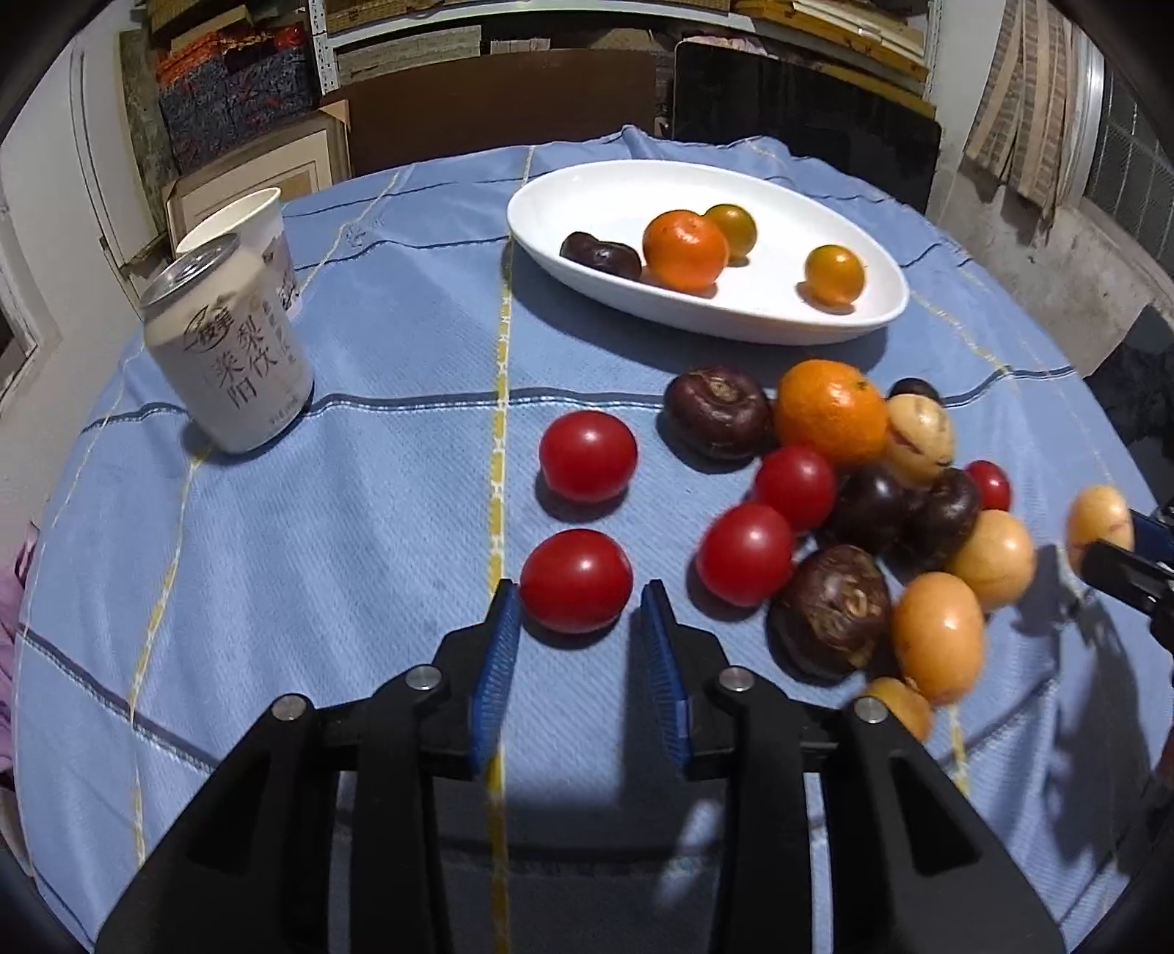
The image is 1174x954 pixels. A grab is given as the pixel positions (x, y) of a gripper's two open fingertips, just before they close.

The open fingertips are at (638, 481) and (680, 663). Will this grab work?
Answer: No

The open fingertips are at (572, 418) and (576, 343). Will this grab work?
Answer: No

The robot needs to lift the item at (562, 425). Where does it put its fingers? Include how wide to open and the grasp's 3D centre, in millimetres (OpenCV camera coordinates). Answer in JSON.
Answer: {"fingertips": [[495, 462], [679, 472]], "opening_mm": 65, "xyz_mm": [2, -6, 156]}

